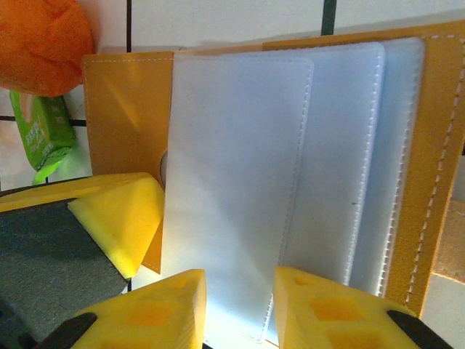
Prompt: Distance, please: fingertips to the small green packet. Answer in centimetres.
Response: ~15.5 centimeters

